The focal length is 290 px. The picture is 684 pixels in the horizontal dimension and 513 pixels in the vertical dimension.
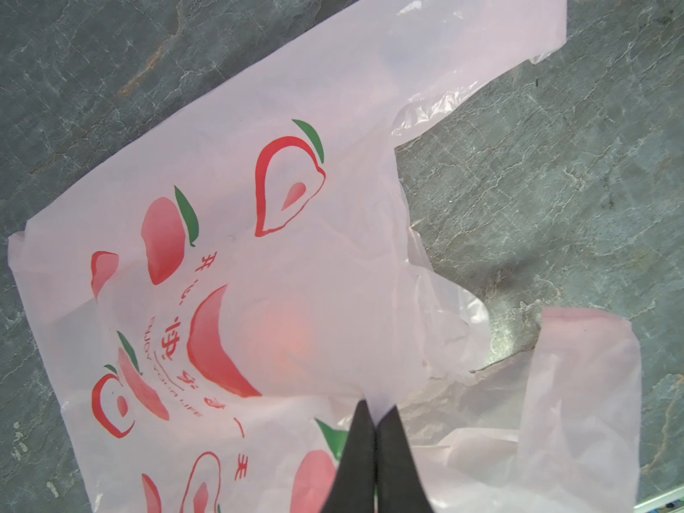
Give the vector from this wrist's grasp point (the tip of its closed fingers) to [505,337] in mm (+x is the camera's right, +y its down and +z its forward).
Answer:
(136, 16, 148)

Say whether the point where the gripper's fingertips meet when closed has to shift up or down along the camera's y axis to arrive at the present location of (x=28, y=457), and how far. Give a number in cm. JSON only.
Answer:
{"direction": "down", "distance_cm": 13.2}

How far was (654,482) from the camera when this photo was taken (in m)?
0.231

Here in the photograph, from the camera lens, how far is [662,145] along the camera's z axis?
0.215 m

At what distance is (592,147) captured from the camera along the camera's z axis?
0.730 feet

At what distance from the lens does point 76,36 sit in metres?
0.280

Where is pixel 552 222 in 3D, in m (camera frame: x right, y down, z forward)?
(0.181, -0.028, 0.231)

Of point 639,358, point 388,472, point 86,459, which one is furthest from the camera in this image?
point 86,459

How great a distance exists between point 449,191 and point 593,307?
0.508ft

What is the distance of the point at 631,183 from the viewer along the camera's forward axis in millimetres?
220

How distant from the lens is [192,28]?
264mm

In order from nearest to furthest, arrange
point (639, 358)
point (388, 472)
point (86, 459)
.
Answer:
point (388, 472) < point (639, 358) < point (86, 459)

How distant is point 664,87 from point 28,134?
22.00 inches

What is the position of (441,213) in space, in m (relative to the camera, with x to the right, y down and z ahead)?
(0.088, -0.035, 0.243)

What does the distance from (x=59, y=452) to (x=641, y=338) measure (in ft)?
1.794

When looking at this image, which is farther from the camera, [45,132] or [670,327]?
[45,132]

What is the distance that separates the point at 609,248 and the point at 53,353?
1.691 feet

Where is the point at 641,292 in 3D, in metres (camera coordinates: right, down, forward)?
(0.257, 0.029, 0.224)

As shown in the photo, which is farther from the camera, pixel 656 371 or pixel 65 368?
pixel 65 368

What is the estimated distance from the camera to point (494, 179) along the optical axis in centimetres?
23.5

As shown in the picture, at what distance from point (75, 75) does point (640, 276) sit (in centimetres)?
52.6

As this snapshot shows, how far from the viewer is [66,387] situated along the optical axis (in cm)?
30.0

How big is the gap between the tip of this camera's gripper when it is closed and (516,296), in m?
0.205

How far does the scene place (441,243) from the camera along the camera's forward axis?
0.245 meters

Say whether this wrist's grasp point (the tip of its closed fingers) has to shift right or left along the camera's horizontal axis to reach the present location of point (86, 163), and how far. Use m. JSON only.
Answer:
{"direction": "left", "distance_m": 0.239}

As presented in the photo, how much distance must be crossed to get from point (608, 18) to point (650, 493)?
0.385 m

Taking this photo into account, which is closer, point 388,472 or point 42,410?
point 388,472
